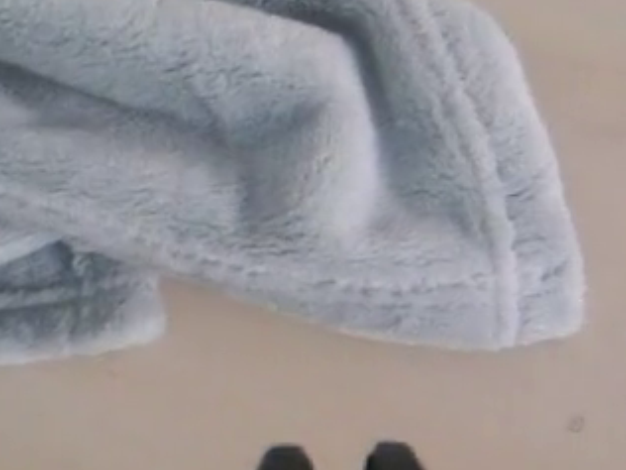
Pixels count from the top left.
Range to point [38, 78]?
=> 25.5 centimeters
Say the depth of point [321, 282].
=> 23.9 centimeters
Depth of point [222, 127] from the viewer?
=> 24.4 centimeters
